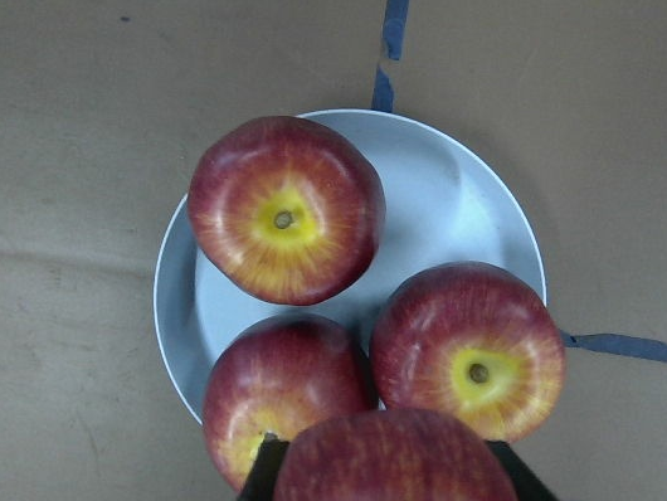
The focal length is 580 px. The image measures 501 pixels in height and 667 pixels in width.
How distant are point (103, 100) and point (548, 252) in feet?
0.753

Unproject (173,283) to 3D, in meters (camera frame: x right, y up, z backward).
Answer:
(-0.078, -0.016, -0.286)

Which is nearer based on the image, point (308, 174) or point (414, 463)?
point (414, 463)

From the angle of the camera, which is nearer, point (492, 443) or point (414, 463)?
point (414, 463)

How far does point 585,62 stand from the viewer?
26.8 cm

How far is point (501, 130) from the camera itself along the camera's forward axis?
0.901 ft

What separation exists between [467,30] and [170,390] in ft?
0.765

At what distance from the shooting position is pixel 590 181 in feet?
0.902

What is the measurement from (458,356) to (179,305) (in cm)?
14.4

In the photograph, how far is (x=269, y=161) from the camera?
0.214m

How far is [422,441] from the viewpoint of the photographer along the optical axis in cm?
12.1

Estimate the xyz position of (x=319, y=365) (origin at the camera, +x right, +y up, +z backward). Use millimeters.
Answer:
(-6, -47, -238)

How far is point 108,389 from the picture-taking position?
1.017 feet

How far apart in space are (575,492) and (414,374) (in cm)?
14.6

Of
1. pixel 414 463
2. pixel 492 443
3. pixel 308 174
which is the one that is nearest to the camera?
pixel 414 463

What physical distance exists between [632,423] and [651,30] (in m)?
0.191

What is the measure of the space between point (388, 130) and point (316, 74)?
45mm

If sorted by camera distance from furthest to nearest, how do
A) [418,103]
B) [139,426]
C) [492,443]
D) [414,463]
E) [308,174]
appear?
[139,426] → [418,103] → [308,174] → [492,443] → [414,463]

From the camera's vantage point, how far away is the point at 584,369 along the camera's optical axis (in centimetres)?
28.9

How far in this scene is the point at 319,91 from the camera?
279mm

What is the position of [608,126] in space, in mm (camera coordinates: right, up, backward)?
(129, 58, -271)

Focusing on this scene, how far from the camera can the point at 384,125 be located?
26.3 centimetres

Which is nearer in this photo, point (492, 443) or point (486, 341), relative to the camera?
point (492, 443)
